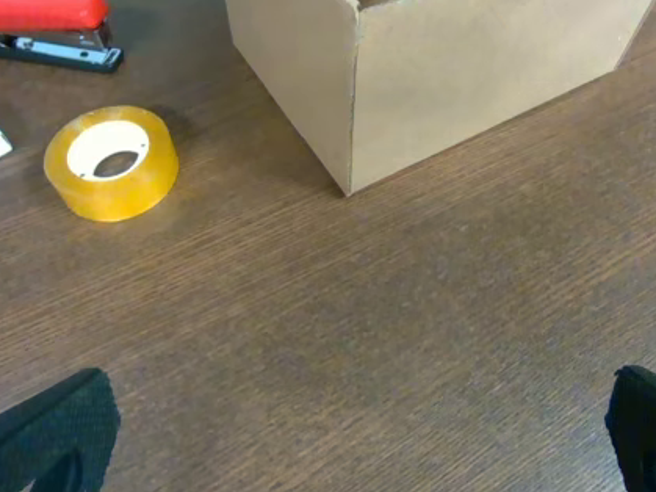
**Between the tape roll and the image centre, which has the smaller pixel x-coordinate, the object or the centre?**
The object

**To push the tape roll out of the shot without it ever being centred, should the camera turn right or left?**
Right

